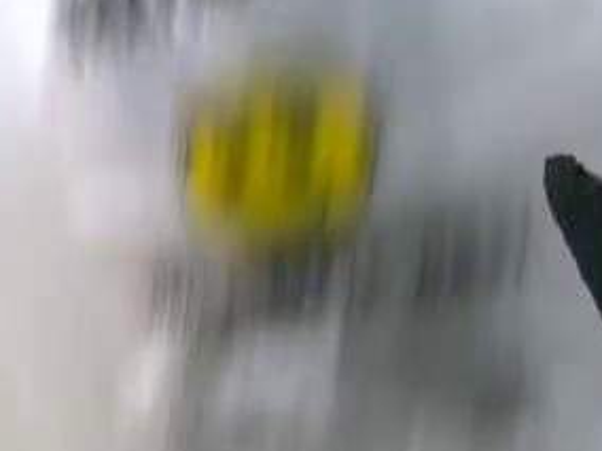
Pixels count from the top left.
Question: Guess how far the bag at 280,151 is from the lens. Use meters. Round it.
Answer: 0.35 meters.

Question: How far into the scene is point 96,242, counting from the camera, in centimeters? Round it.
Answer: 43 centimeters.

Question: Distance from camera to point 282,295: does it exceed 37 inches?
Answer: No.

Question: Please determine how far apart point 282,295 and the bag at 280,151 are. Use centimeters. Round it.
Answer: 6 centimeters.

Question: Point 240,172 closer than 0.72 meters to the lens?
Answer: Yes.

